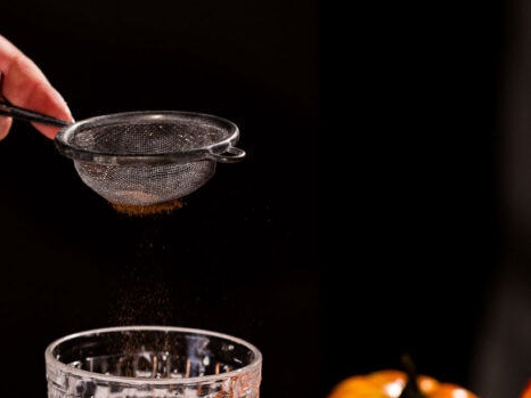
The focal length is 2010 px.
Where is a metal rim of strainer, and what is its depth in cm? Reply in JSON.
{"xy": [153, 116], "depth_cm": 79.1}
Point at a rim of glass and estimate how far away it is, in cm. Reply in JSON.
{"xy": [152, 329], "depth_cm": 77.7}
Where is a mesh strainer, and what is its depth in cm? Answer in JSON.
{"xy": [133, 149], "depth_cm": 78.5}
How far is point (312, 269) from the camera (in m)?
1.17
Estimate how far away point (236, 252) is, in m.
0.81
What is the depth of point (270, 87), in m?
1.13
